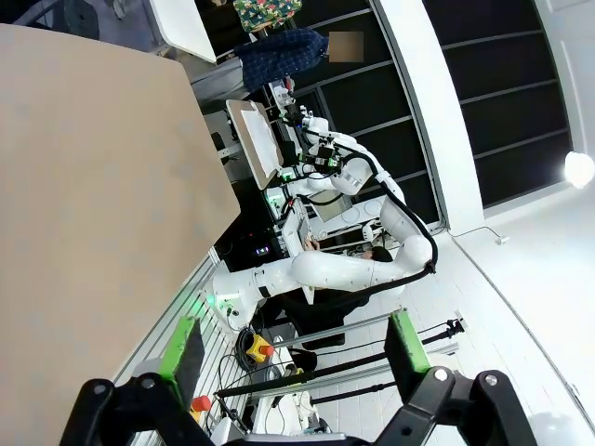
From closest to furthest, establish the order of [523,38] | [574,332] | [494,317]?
[574,332]
[494,317]
[523,38]

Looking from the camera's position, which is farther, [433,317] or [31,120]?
[433,317]

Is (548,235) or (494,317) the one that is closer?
(494,317)

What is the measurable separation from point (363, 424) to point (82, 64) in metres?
2.51

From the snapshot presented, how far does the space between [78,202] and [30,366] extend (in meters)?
0.27

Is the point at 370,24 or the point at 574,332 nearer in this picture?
the point at 574,332

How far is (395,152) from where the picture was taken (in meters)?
4.63

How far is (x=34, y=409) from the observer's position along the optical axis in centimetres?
26.4

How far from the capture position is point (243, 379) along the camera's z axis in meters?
1.08

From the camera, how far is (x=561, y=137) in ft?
12.83

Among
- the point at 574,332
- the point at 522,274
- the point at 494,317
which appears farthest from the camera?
the point at 522,274

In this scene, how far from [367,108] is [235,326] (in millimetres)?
4064

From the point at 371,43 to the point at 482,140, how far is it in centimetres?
206.1

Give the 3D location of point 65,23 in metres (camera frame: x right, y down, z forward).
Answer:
(-1.049, -0.927, 1.064)

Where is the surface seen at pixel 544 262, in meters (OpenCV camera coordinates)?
(2.635, 0.369, 2.901)

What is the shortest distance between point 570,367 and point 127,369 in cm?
267.6

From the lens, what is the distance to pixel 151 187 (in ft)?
2.25

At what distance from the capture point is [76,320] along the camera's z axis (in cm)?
38.9

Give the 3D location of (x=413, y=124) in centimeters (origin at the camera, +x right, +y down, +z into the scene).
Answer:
(165.3, -145.8, 444.6)

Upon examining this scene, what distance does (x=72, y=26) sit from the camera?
3.635ft

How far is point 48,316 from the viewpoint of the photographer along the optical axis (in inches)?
13.52

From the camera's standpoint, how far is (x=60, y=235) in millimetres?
406

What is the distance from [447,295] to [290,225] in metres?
2.08
